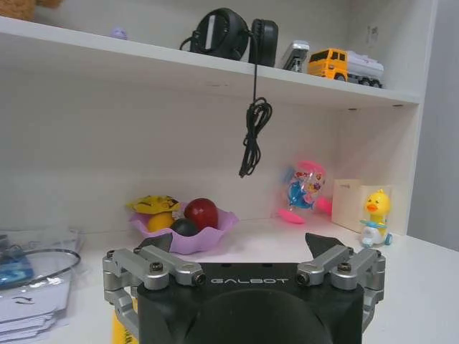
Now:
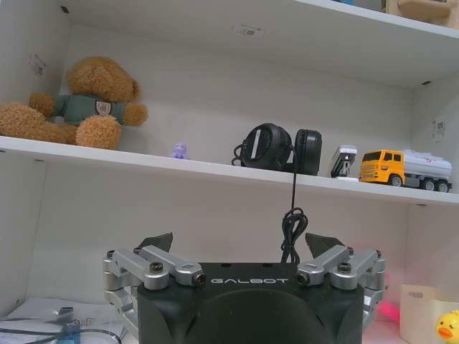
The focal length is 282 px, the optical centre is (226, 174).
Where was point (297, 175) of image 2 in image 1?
[258, 67]
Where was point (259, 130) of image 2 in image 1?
[213, 16]
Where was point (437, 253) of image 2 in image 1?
[362, 150]
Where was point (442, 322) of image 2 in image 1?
[369, 200]
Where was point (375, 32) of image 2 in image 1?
out of view
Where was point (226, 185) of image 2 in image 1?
[171, 91]
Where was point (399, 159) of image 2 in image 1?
[343, 59]
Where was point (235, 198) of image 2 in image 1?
[182, 106]
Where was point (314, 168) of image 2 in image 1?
[270, 62]
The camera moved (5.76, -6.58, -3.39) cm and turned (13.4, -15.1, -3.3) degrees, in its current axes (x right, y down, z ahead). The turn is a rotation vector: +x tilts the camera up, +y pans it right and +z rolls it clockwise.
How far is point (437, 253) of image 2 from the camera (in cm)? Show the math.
In image 1: (362, 150)
Lens distortion: small
Without the rotation = (362, 150) rotated by (-13.4, 15.1, 3.3) degrees = (472, 231)
Disparity in x = 472 - 437 = 35 px
Pixels from centre = 472 - 226 = 246 px
Depth = (focal length * move right - pixels from centre * move ahead) / disparity = (282 * 5.76 - 246 * (-3.39)) / 35 = (1624.32 - (-833.94)) / 35 = 2458.26 / 35 = 70.2 cm
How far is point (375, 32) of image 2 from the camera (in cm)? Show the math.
In image 1: out of view, so can't triangulate
Depth by eye ≈ 58.9 cm
